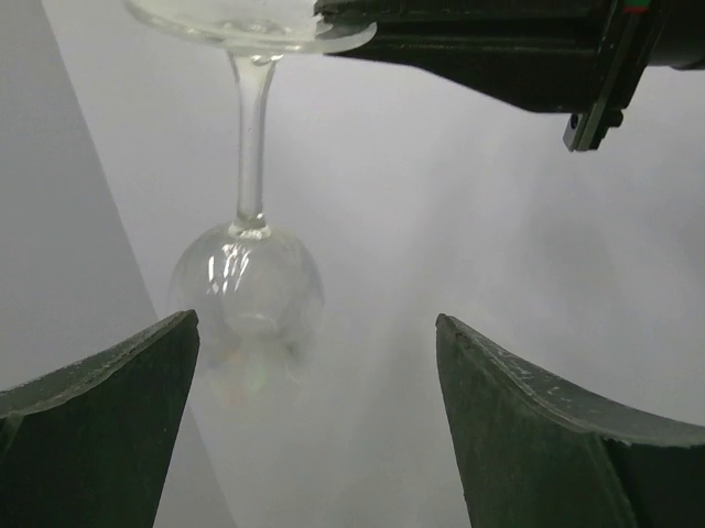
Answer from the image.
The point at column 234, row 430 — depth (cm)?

72.3 centimetres

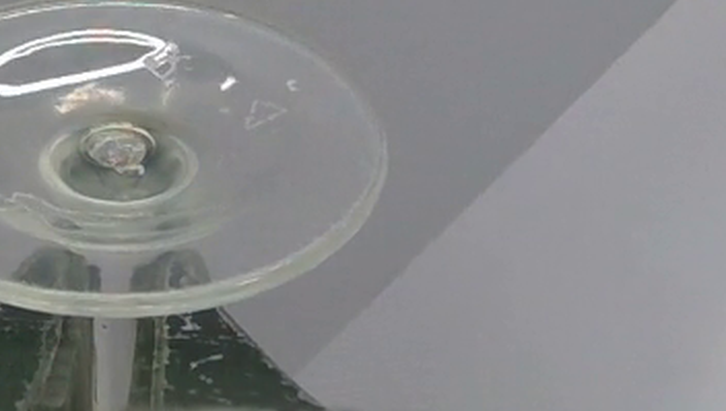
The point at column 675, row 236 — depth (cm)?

89.0 centimetres

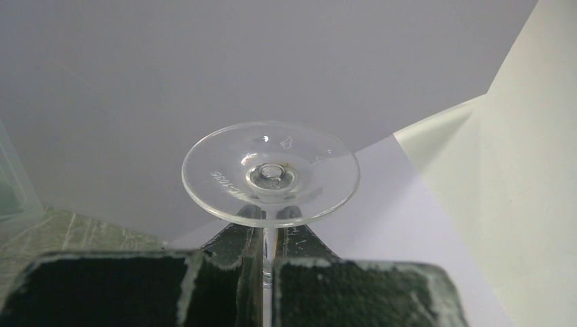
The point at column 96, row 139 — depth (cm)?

57.7 centimetres

